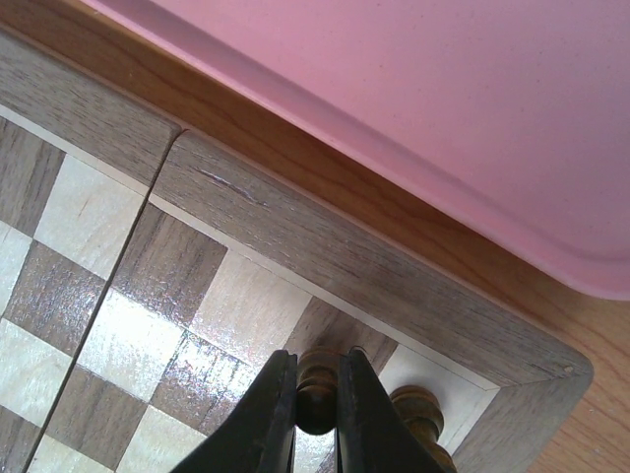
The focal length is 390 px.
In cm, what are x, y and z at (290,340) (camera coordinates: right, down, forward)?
(-0.8, 3.2, 11.9)

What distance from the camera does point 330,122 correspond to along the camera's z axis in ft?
0.413

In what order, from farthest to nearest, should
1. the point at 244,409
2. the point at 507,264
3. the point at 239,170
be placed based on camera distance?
the point at 507,264
the point at 239,170
the point at 244,409

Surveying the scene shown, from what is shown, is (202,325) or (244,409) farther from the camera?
(202,325)

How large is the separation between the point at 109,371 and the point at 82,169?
0.066 meters

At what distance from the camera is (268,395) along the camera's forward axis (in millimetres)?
67

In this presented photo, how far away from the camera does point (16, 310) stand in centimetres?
12.8

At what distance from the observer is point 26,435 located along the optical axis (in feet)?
0.442

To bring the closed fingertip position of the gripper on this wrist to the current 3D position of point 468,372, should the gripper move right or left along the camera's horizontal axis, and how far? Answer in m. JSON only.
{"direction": "right", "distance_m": 0.045}

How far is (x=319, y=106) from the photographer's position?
129 mm

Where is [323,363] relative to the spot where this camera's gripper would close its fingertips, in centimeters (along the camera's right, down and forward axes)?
(0.1, 0.1, 1.1)

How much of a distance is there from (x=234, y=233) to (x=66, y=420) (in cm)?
9.1

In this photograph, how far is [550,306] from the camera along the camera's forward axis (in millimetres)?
134

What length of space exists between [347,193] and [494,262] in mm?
57

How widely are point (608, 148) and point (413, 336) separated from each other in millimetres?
87

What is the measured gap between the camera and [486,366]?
4.50 inches

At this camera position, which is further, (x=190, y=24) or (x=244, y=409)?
(x=190, y=24)

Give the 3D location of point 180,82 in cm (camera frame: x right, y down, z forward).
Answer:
(-4.8, -5.4, 13.6)

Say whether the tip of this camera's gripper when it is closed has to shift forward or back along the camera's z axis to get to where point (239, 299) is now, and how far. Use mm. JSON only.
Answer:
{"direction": "forward", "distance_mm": 24}

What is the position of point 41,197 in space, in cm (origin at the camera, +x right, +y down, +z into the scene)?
(-8.7, -1.2, 12.1)

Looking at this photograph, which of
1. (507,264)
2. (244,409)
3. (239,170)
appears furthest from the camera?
(507,264)

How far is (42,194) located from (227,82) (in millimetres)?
68

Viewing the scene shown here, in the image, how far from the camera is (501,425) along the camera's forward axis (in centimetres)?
11.7

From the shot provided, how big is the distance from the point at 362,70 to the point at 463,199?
54mm

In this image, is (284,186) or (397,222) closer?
(284,186)

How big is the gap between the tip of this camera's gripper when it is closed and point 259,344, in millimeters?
31

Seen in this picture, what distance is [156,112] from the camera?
114 mm
